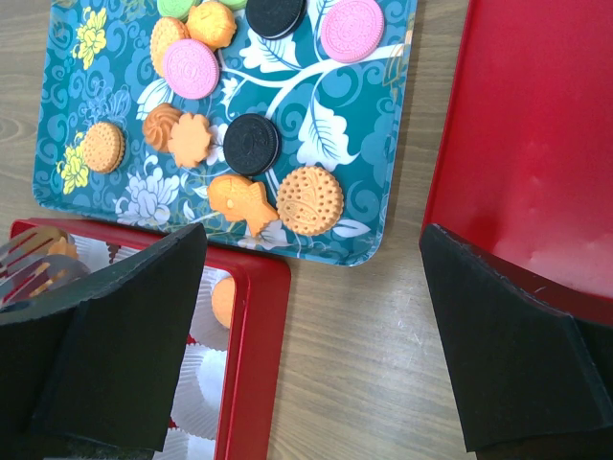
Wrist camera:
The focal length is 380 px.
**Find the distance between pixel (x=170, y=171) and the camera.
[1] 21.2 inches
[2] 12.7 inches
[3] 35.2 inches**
[2] 12.7 inches

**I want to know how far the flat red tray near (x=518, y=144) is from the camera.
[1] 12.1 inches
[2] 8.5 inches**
[2] 8.5 inches

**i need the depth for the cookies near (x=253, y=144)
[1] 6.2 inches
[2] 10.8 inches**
[2] 10.8 inches

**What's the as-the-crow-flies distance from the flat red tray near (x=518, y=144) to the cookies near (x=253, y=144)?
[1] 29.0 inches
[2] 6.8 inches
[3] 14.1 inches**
[2] 6.8 inches

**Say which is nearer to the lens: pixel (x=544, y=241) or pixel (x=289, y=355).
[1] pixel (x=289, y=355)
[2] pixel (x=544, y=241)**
[2] pixel (x=544, y=241)

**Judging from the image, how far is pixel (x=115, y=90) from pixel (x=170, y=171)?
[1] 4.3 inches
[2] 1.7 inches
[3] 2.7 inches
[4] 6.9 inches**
[1] 4.3 inches

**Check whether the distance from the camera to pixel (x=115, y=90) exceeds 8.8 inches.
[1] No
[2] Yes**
[2] Yes

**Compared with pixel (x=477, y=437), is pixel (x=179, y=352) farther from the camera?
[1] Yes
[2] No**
[1] Yes

